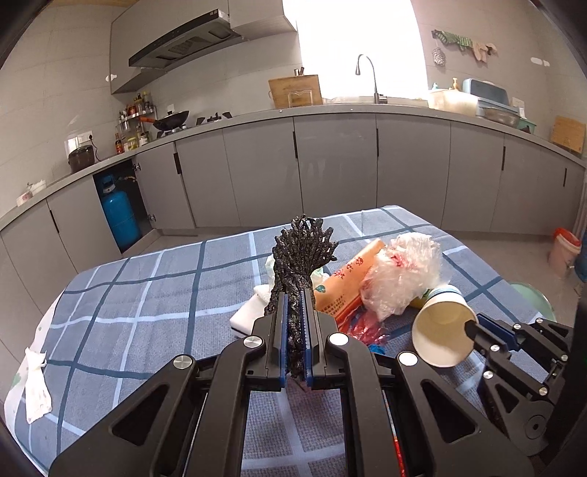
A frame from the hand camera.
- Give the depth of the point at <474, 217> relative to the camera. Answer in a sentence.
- In camera coordinates, the point at <474, 217> has a depth of 105.6 centimetres.
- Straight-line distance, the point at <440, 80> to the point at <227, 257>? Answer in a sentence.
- Measured in 3D, the distance from the point at <440, 80> to the point at <227, 257> is 187.0 centimetres.
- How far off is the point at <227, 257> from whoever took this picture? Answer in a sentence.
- The range from the camera to the point at <227, 257> is 40.8 centimetres.
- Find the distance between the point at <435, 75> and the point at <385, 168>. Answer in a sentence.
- The vector from the point at <435, 75> to the point at <385, 168> has a length of 102.7 centimetres.
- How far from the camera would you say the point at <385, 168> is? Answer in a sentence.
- The picture puts the point at <385, 168> at a depth of 108.3 centimetres.
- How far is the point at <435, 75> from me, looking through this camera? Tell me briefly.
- The depth at the point at <435, 75> is 108.3 centimetres.
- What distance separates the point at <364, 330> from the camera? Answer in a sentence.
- The distance from the camera to the point at <364, 330> is 21.2 centimetres.
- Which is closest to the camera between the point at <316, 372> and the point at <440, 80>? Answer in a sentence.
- Comparing how far the point at <316, 372> and the point at <440, 80> are from the camera, the nearer is the point at <316, 372>.
